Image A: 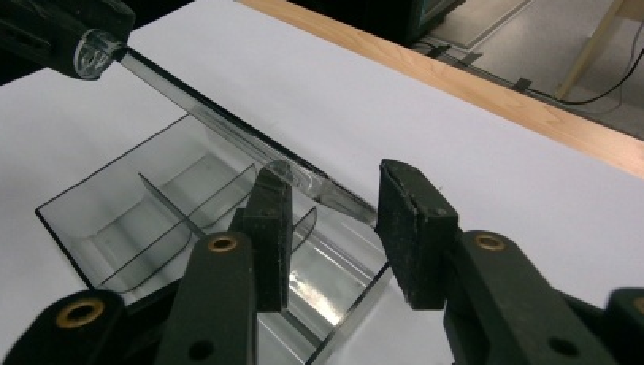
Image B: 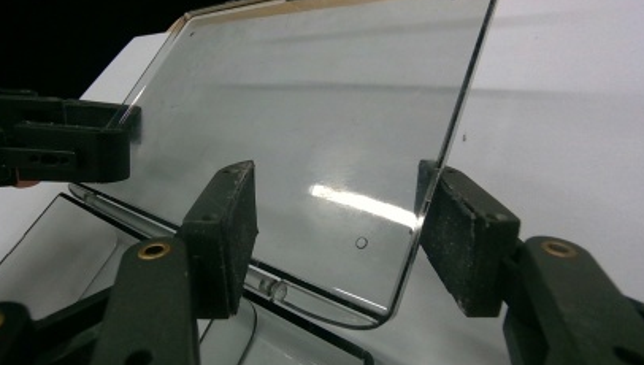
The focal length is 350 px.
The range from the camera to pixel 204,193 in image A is 260 mm.
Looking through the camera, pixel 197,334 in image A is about 49 mm away.
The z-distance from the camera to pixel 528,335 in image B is 63 mm.
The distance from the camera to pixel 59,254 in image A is 235 mm.
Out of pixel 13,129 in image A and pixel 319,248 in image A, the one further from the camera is pixel 13,129 in image A.
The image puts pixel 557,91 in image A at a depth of 1320 mm.
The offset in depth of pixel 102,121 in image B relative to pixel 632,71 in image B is 62 mm.
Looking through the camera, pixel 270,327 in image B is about 130 mm away.
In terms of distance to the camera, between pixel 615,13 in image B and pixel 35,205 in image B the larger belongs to pixel 35,205 in image B.
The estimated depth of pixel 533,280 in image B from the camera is 62 mm.
